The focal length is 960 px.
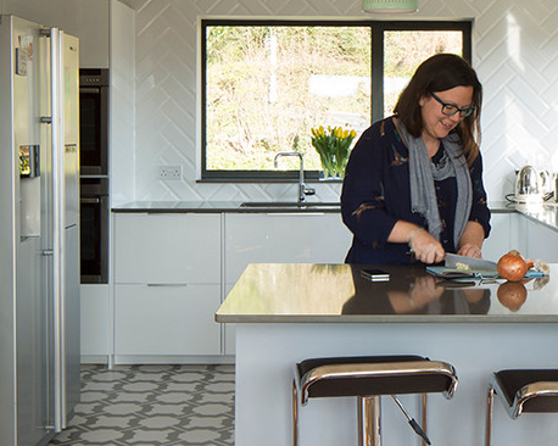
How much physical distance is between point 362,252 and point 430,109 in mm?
504

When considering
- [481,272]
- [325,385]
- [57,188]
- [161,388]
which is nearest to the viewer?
[325,385]

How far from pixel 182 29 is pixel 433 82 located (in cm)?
322

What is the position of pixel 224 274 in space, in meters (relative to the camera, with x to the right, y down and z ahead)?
(-0.30, 0.28, 5.43)

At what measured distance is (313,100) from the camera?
5.91m

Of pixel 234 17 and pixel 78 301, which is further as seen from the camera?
pixel 234 17

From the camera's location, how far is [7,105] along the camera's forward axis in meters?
3.58

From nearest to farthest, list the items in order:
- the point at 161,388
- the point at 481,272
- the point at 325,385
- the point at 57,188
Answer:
the point at 325,385
the point at 481,272
the point at 57,188
the point at 161,388

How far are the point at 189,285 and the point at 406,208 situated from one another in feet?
8.66

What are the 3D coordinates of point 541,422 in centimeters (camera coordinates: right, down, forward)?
(67, 51, 245)

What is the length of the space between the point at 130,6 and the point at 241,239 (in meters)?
1.60

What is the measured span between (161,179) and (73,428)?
188 cm

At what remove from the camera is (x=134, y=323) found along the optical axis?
5.51 m

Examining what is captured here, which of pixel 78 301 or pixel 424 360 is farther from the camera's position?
pixel 78 301

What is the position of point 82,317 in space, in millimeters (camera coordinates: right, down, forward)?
(-1101, 525, 5592)

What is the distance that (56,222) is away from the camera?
3.98m

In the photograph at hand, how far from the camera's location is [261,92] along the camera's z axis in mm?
5927

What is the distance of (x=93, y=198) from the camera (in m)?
5.47

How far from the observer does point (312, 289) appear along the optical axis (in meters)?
2.58

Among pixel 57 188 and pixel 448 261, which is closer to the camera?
pixel 448 261

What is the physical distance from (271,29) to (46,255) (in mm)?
2498

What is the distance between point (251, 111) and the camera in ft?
19.5

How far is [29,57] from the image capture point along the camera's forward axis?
3.75m
